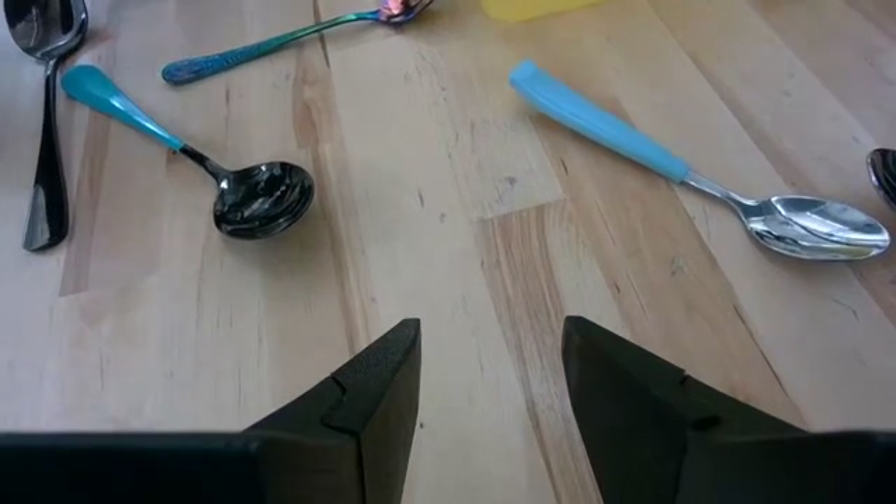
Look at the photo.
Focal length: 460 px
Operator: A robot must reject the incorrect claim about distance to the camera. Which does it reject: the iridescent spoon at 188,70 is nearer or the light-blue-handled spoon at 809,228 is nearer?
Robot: the iridescent spoon is nearer
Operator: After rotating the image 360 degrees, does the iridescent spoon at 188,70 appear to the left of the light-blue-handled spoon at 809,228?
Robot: yes
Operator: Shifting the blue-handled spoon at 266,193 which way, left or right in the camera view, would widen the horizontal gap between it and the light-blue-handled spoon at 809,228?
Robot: left
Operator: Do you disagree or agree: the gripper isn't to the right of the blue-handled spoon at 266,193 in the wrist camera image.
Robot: disagree
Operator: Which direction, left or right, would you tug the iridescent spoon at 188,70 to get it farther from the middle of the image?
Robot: left
